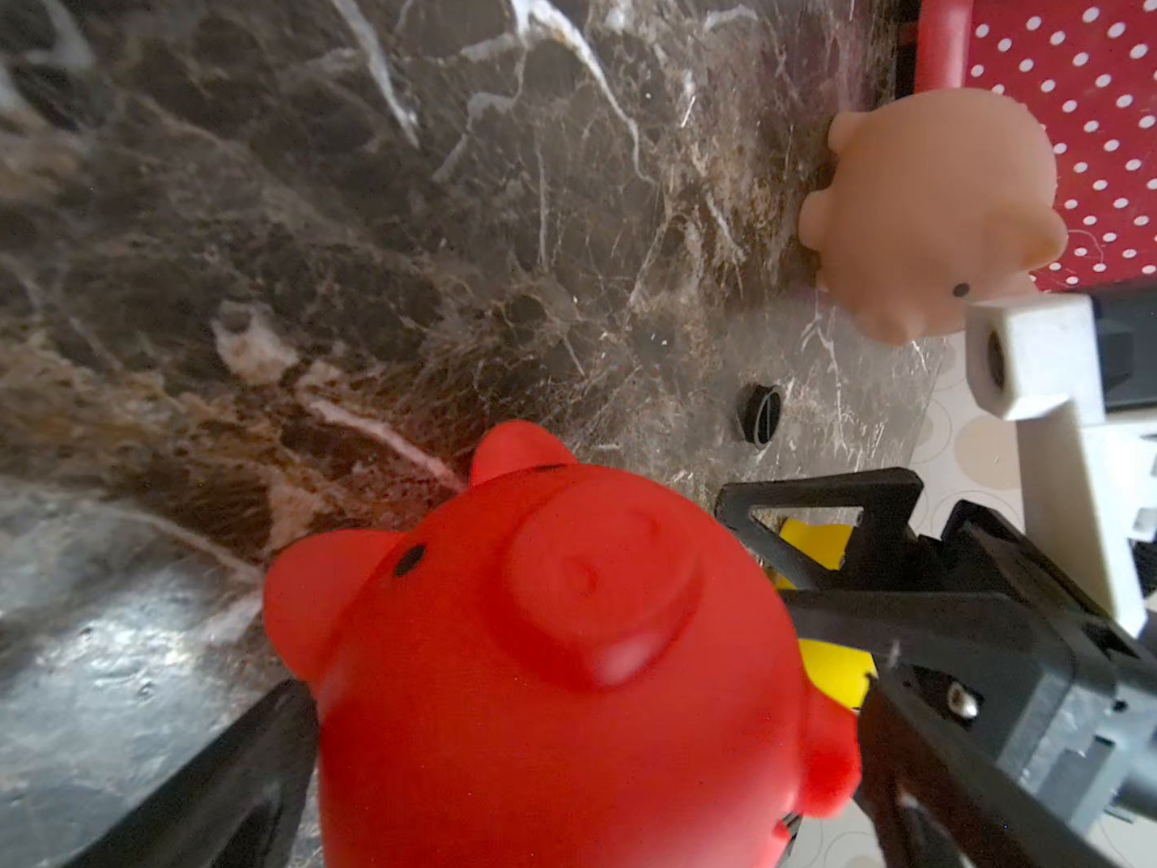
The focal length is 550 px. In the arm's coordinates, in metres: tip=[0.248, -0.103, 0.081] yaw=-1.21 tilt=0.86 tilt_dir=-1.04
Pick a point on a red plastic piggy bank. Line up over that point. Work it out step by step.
Red plastic piggy bank: pixel (577, 721)
Going straight down, the gripper lands at: (584, 710)
Gap right in the picture ≈ -0.005 m
Gap up in the picture ≈ 0.005 m (measured parallel to the ground, though from here the point appears below the landing spot)
Picture right, in the arm's axes = (cos(yaw), sin(yaw)) = (cos(-1.21), sin(-1.21)) = (0.353, -0.936)
Picture up, in the arm's axes = (-sin(yaw), cos(yaw)) = (0.936, 0.353)
Move = gap right × picture right + gap up × picture up = -0.005 × (0.353, -0.936) + 0.005 × (0.936, 0.353) = (0.003, 0.006) m
Goal = tip + move = (0.248, -0.103) + (0.003, 0.006) = (0.251, -0.097) m
Distance to move = √(0.003² + 0.006²) = 0.007 m
Lined up before the move (within 0.02 m)? 0.007 < 0.02, so yes
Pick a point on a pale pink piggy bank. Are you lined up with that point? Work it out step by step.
Pale pink piggy bank: pixel (933, 225)
Going straight down, the gripper lands at: (584, 710)
Gap right in the picture ≈ 0.245 m
Gap up in the picture ≈ 0.067 m
Picture right, in the arm's axes = (cos(yaw), sin(yaw)) = (cos(-1.21), sin(-1.21)) = (0.353, -0.936)
Picture up, in the arm's axes = (-sin(yaw), cos(yaw)) = (0.936, 0.353)
Move = gap right × picture right + gap up × picture up = 0.245 × (0.353, -0.936) + 0.067 × (0.936, 0.353) = (0.149, -0.206) m
Goal = tip + move = (0.248, -0.103) + (0.149, -0.206) = (0.397, -0.309) m
Distance to move = √(0.149² + (-0.206)²) = 0.254 m
Lined up (within 0.02 m)? 0.254 ≥ 0.02, so no
